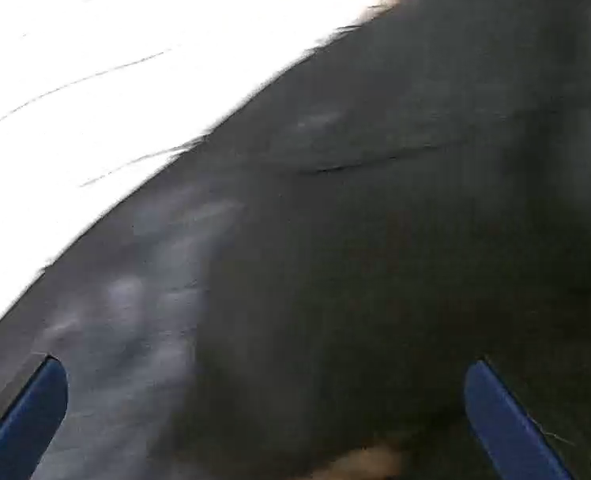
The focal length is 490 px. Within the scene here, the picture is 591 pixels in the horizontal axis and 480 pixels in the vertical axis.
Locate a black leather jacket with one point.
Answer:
[458,185]

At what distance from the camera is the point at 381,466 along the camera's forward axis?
0.150 meters

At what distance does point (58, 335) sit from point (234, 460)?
8.6cm

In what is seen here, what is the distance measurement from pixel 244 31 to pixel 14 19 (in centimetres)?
14.5

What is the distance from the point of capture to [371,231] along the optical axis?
159 mm

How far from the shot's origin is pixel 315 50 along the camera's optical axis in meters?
0.175

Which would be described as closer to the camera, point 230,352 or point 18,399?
point 18,399

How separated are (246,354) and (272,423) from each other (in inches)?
1.00

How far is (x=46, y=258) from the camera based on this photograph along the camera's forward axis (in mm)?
183

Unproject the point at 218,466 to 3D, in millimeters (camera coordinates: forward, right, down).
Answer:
(157, -26, 81)

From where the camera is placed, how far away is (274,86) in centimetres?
17.5

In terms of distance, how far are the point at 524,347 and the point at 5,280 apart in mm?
208

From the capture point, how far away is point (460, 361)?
146mm

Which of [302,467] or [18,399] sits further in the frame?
[302,467]

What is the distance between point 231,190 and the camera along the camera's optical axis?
0.564 ft

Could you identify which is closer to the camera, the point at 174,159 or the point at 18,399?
the point at 18,399

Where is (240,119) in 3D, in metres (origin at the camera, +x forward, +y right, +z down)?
(0.176, -0.020, -0.045)

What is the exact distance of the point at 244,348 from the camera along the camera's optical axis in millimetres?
161
